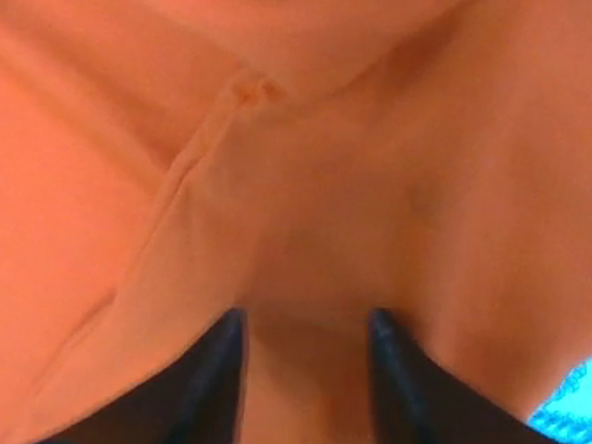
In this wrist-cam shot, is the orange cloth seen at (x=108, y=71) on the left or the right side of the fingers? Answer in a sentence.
For the orange cloth, it's left.
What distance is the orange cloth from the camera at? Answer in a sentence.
The orange cloth sits about 14.9 centimeters away.
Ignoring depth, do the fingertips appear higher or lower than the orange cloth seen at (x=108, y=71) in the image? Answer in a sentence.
The fingertips are lower in the image.
